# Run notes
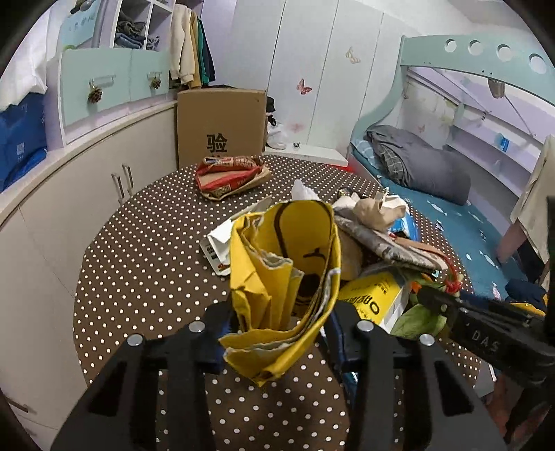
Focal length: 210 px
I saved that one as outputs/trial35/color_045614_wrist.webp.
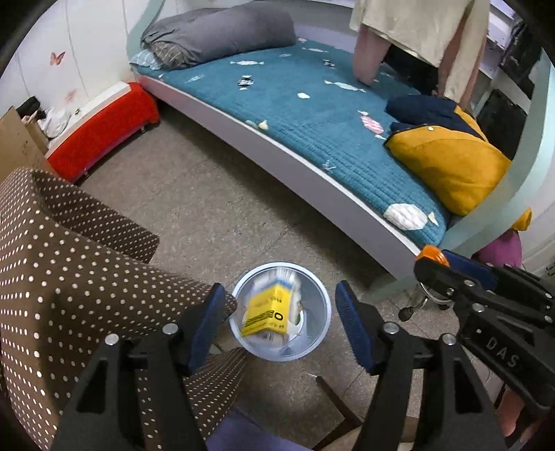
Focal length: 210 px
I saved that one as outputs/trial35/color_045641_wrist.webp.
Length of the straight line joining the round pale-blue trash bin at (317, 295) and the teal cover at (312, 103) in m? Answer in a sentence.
The round pale-blue trash bin at (317, 295) and the teal cover at (312, 103) are 0.588 metres apart.
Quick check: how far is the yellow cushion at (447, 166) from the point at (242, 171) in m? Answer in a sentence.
The vector from the yellow cushion at (447, 166) to the point at (242, 171) has a length of 0.861 metres.
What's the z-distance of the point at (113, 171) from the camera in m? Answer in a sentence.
The camera sees the point at (113, 171) at a depth of 0.973 metres.
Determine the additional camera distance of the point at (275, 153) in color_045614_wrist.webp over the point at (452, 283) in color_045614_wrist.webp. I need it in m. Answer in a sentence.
The additional distance from the camera to the point at (275, 153) in color_045614_wrist.webp, beyond the point at (452, 283) in color_045614_wrist.webp, is 1.301 metres.
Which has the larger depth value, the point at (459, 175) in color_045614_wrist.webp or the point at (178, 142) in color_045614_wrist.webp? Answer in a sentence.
Checking the point at (459, 175) in color_045614_wrist.webp against the point at (178, 142) in color_045614_wrist.webp, the farther from the camera turns out to be the point at (459, 175) in color_045614_wrist.webp.
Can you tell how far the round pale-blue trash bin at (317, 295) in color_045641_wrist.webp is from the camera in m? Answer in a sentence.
In camera coordinates, the round pale-blue trash bin at (317, 295) in color_045641_wrist.webp has a depth of 0.535 metres.
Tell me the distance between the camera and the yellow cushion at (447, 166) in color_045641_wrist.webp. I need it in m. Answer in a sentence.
The distance between the lens and the yellow cushion at (447, 166) in color_045641_wrist.webp is 0.350 metres.
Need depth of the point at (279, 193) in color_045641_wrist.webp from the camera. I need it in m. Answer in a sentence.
The camera sees the point at (279, 193) in color_045641_wrist.webp at a depth of 0.949 metres.
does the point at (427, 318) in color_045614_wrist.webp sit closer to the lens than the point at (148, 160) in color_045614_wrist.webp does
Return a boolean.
true
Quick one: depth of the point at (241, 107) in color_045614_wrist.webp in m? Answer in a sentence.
The z-distance from the camera to the point at (241, 107) in color_045614_wrist.webp is 0.875 metres.
